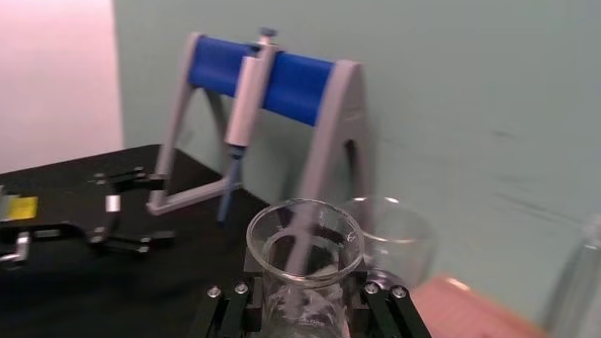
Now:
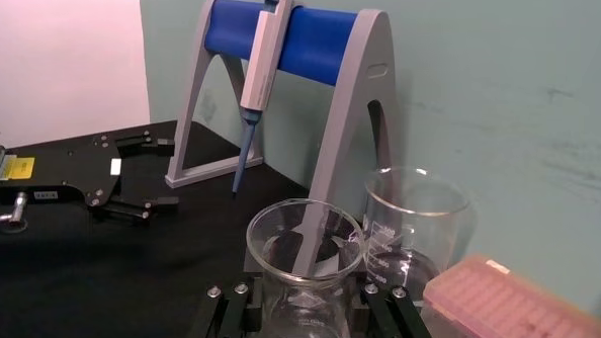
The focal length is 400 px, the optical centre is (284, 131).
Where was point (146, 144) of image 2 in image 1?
[138, 179]
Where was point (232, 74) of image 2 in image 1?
[212, 106]
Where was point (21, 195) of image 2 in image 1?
[25, 235]
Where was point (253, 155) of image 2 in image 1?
[232, 181]
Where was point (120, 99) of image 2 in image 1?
[94, 122]
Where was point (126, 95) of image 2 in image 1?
[100, 118]
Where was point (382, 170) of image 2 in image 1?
[357, 199]
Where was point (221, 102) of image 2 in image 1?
[198, 130]
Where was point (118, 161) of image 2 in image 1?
[114, 198]
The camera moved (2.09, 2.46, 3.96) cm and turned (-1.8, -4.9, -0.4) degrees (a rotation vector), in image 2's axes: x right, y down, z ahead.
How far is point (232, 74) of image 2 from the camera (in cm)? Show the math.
Same point in image 1: (212, 106)
Lens distortion: small
Corrected for the turn = (212, 106) rotated by (1.8, 4.9, 0.4) degrees = (247, 93)
Parallax in y = 93 - 74 = 19 px
Pixels from centre = 93 - 131 = -38 px
Depth = (focal length * move down - pixels from centre * move ahead) / parallax = (400 * 2.46 - (-38) * 3.96) / 19 = (984 - (-150.48)) / 19 = 1134.48 / 19 = 59.7 cm
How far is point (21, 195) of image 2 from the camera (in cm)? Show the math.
Same point in image 1: (25, 235)
Lens distortion: small
Corrected for the turn = (25, 235) rotated by (1.8, 4.9, 0.4) degrees = (72, 215)
Parallax in x = 72 - 21 = 51 px
Pixels from centre = 72 - 284 = -212 px
Depth = (focal length * move right - pixels from centre * move ahead) / parallax = (400 * 2.09 - (-212) * 3.96) / 51 = (836 - (-839.52)) / 51 = 1675.52 / 51 = 32.9 cm
